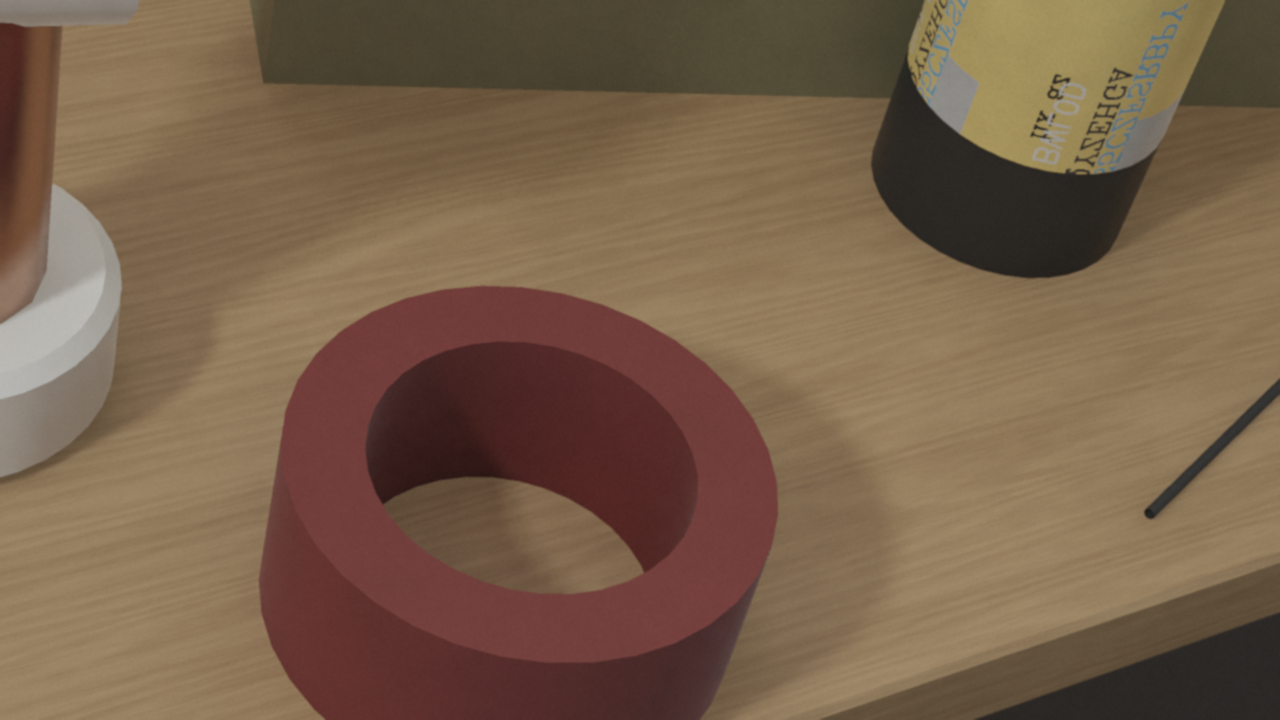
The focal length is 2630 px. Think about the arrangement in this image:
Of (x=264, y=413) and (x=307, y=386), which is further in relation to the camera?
(x=264, y=413)

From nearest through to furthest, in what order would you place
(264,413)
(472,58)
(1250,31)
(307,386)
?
(307,386)
(264,413)
(472,58)
(1250,31)

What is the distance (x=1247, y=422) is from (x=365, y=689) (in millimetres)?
274

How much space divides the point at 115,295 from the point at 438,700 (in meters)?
0.13

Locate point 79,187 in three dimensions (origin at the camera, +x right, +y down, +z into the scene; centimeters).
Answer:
(-14.8, -4.5, 69.3)

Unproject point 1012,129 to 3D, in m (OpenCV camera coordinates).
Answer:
(0.101, -0.062, 0.710)

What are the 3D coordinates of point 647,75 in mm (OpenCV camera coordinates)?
(2, -83, 765)

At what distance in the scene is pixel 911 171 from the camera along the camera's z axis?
2.432 feet

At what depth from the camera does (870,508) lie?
0.67 meters

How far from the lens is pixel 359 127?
2.404ft

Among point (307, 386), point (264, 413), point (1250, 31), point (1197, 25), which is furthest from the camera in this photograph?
point (1250, 31)

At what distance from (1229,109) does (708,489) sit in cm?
30.3

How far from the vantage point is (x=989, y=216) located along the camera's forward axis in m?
0.73

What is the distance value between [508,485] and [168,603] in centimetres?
9.2

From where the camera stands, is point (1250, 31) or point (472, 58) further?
point (1250, 31)

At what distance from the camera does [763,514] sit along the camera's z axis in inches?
23.40

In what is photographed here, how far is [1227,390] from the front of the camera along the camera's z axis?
0.73 metres

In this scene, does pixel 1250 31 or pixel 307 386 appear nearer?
pixel 307 386

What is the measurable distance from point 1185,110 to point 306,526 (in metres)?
0.37

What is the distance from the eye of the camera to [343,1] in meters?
0.72

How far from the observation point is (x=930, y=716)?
0.65m

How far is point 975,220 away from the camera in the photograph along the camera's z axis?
73.4cm

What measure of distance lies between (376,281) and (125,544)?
11.3 centimetres
